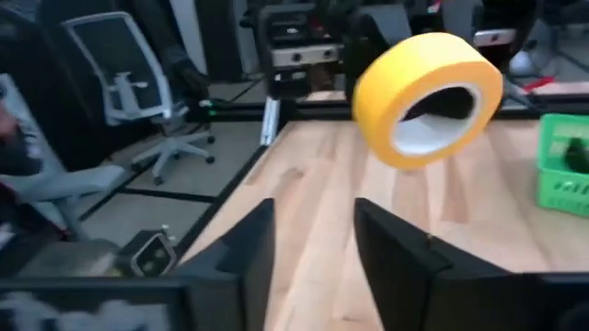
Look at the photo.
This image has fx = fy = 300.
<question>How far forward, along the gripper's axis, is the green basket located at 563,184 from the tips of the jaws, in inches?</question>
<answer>~7.3 inches.</answer>
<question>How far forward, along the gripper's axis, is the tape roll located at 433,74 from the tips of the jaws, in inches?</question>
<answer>~1.1 inches.</answer>
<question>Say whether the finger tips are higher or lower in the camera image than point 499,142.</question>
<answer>Lower.</answer>
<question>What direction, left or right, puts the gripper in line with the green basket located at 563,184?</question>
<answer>Right.</answer>
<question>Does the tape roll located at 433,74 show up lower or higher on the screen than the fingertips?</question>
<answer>Higher.</answer>
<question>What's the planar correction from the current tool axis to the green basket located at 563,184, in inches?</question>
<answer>Right 10.7 inches; down 2.9 inches.</answer>
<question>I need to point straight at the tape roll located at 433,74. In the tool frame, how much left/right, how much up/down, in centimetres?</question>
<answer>Right 4.5 centimetres; up 4.7 centimetres.</answer>
